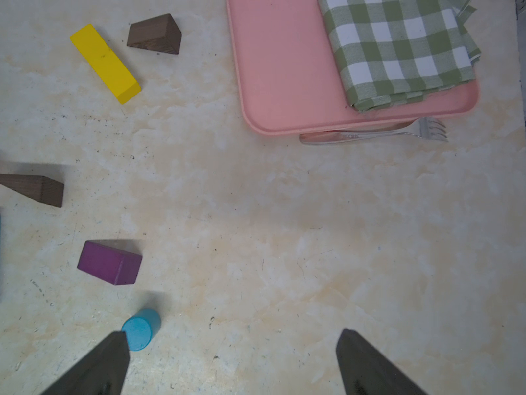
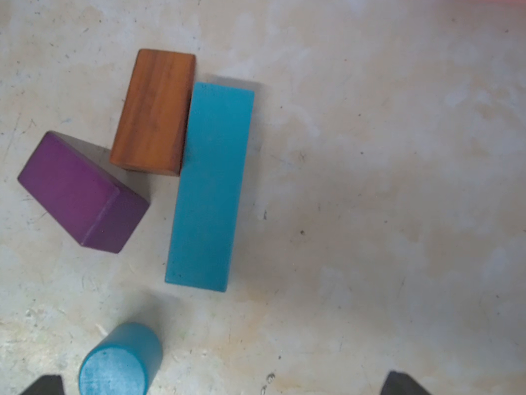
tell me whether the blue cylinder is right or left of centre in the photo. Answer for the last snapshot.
Left
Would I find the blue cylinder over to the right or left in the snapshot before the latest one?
Left
